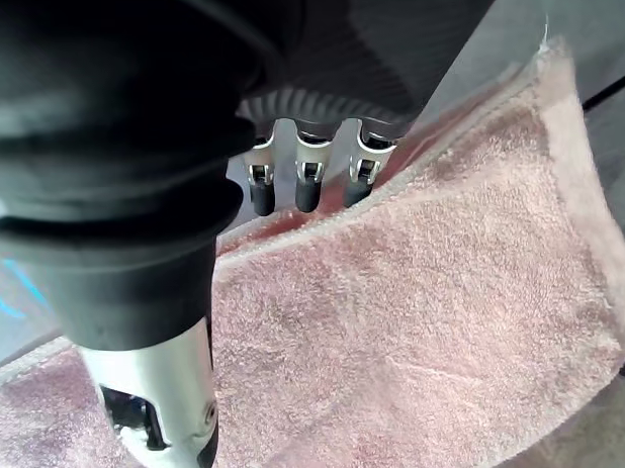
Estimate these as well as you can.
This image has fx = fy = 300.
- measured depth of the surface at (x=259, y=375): 21 cm
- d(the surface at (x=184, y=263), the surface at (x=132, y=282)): 1 cm
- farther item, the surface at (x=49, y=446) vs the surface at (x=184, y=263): the surface at (x=49, y=446)
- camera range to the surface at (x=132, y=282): 6 cm
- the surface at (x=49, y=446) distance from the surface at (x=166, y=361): 22 cm
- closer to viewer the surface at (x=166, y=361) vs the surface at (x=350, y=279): the surface at (x=166, y=361)
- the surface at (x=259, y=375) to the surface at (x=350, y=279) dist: 10 cm
